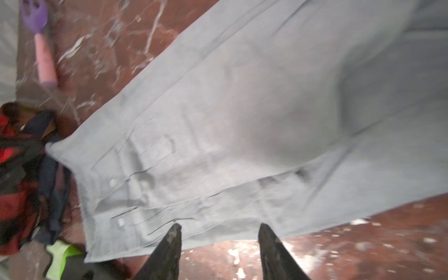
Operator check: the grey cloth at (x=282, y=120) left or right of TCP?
right
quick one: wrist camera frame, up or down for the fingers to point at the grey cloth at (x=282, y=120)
up
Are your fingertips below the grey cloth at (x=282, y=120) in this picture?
yes
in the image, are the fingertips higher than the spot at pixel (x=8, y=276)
yes
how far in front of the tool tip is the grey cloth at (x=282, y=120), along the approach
about 9.5 cm
